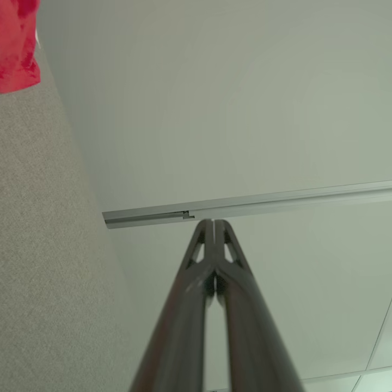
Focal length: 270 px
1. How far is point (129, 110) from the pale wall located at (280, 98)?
Close to 12.0 inches.
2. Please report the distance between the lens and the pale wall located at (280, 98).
Roughly 20.6 inches.
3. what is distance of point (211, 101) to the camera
Roughly 21.0 inches.
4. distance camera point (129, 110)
Maybe 21.9 inches.
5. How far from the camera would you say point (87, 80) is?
Roughly 20.9 inches.
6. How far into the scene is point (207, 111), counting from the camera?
21.4 inches or so.
